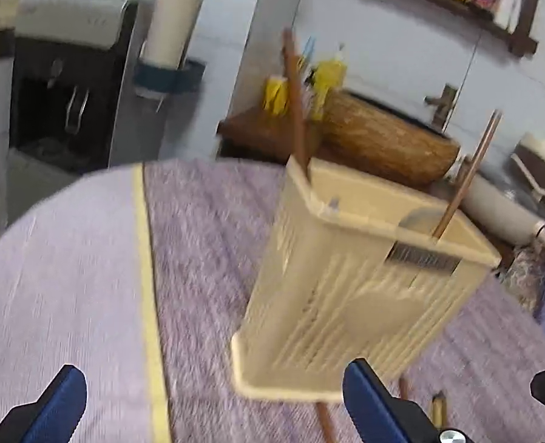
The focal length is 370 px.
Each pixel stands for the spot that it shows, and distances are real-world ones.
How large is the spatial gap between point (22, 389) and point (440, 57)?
1297mm

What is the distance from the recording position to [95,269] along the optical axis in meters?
0.298

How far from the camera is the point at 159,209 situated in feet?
1.367

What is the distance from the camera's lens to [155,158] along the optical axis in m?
0.985

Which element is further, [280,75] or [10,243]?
[280,75]

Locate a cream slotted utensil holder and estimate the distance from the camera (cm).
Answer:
[358,282], 19.6 cm

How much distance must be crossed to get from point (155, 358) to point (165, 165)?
0.343 meters

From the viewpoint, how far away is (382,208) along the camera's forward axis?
0.836 ft

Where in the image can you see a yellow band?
(152, 343)

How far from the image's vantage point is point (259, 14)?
0.820 m

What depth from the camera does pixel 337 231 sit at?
0.176 meters

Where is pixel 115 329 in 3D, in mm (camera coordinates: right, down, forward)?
(-117, 80, 253)

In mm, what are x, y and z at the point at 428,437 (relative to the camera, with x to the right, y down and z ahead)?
(39, 49, 72)

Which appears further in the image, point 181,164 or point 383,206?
point 181,164

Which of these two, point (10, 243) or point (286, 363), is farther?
point (10, 243)

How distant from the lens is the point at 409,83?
3.636 feet

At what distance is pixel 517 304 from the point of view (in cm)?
54.4

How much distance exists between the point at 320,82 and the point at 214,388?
1032mm

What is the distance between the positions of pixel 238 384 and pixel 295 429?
0.176ft

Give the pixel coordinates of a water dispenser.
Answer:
[91,57]
